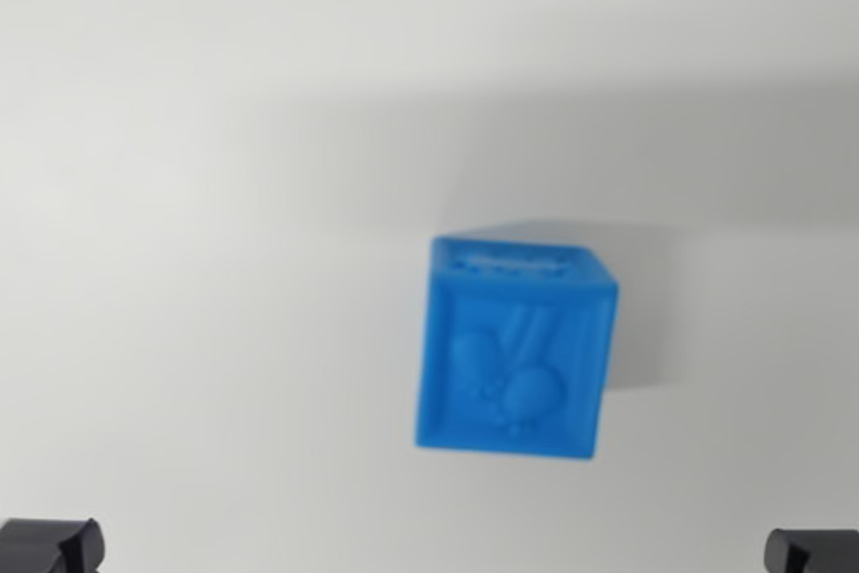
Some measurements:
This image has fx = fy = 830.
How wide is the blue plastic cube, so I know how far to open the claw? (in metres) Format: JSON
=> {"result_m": 0.052}
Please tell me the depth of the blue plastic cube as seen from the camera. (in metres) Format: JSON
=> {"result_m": 0.236}
